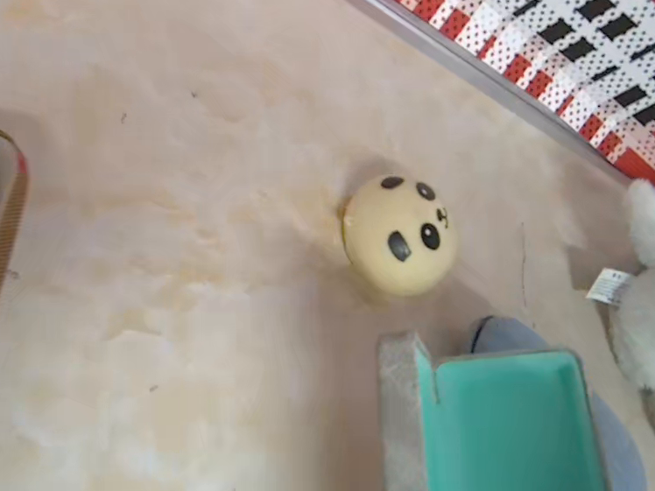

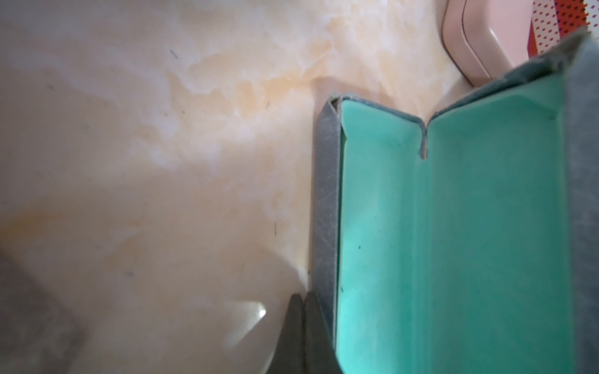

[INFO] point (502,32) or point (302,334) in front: Point (302,334).
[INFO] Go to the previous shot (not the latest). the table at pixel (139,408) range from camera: 24.8 centimetres.
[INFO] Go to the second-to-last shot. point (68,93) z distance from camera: 26.7 centimetres.
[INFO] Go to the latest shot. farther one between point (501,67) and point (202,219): Point (501,67).
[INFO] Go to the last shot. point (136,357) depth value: 7.0 centimetres.
